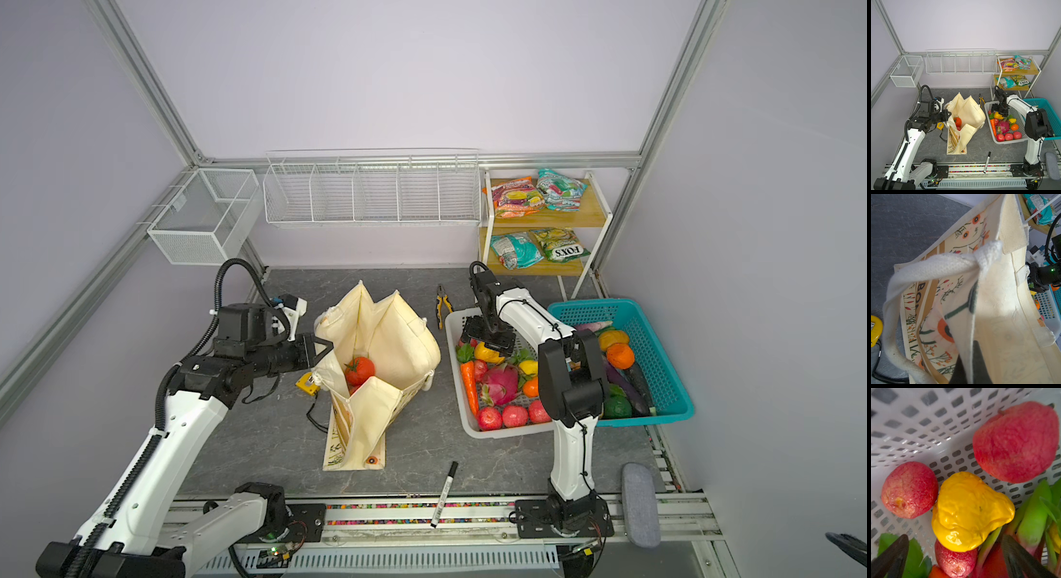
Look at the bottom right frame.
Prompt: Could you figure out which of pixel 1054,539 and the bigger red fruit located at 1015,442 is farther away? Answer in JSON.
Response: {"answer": "pixel 1054,539"}

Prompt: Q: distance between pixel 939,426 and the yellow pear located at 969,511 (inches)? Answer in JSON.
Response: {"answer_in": 2.4}

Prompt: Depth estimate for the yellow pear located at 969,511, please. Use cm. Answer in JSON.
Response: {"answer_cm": 8.3}

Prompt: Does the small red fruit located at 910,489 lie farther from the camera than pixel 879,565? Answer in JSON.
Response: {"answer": true}

